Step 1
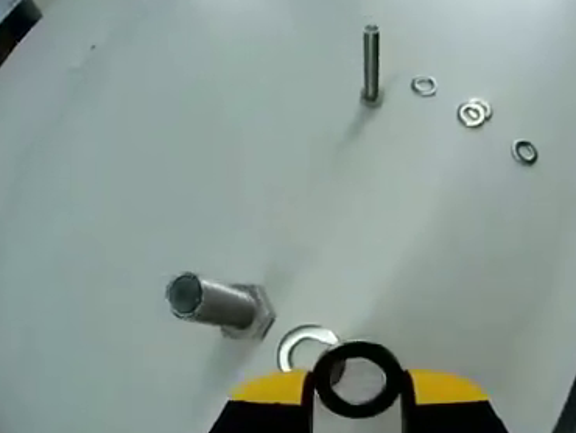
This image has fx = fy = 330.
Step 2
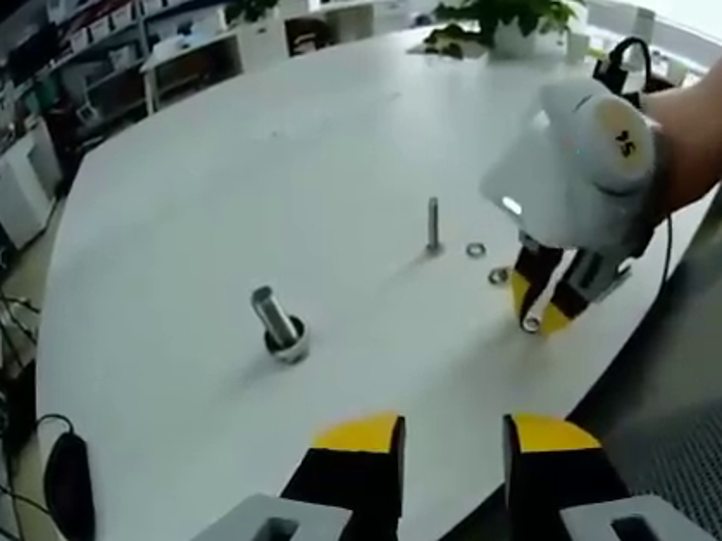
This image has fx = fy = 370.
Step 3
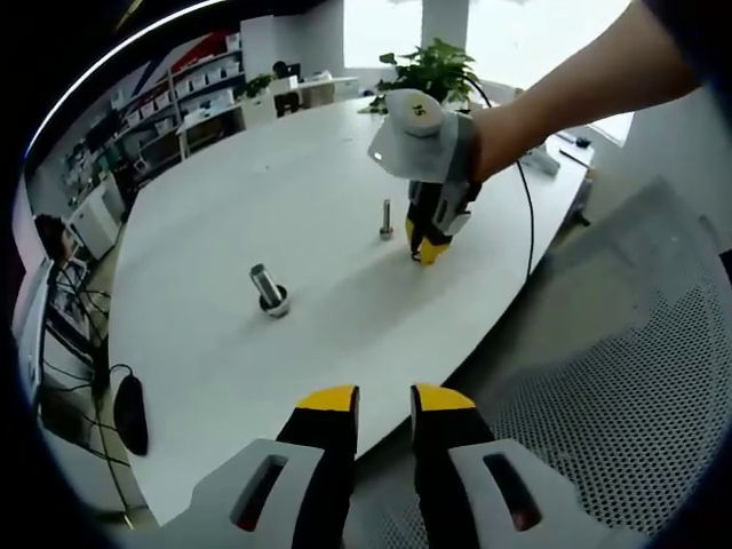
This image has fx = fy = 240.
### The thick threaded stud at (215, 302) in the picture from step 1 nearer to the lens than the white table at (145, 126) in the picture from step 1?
yes

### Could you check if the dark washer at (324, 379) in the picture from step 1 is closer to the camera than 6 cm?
no

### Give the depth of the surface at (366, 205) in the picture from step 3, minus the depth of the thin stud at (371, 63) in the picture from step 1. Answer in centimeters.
21.5 cm

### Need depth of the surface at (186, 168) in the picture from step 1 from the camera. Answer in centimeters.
22.8 cm

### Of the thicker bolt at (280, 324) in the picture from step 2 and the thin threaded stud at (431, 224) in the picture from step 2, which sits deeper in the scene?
the thin threaded stud

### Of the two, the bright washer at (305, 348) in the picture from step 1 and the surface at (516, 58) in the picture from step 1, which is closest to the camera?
the bright washer at (305, 348) in the picture from step 1

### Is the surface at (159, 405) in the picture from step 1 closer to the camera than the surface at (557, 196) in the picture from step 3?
yes

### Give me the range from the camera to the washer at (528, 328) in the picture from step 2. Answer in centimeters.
27.2 cm

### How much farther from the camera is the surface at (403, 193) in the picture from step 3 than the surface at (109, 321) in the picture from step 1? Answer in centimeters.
21.9 cm

